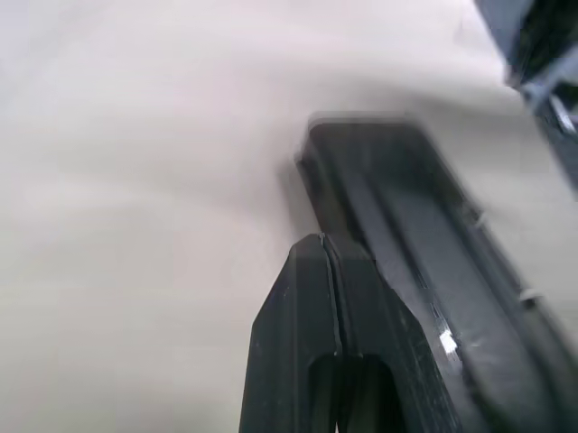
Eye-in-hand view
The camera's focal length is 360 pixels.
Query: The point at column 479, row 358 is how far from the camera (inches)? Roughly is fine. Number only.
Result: 5
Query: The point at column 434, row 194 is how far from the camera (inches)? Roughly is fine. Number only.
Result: 7
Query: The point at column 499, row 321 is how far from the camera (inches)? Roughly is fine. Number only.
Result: 5
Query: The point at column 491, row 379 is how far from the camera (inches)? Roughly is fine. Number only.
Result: 5
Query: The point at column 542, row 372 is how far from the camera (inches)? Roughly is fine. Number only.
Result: 5
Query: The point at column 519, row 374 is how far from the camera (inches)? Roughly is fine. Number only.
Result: 5
